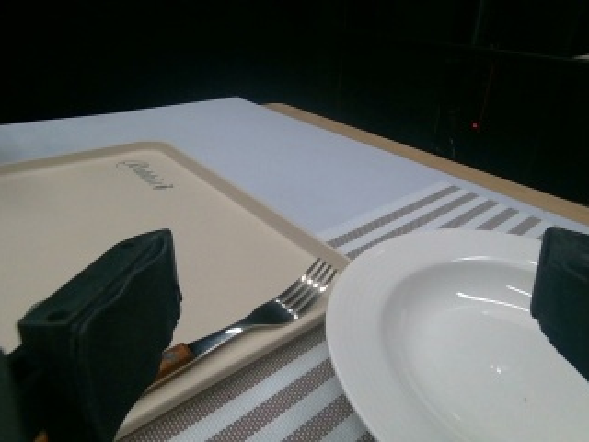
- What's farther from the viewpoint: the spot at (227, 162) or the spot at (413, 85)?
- the spot at (413, 85)
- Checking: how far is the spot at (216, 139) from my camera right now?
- That's 56.8cm.
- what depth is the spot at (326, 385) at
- It's 21.2cm away.
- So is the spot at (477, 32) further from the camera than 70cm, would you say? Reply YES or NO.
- YES
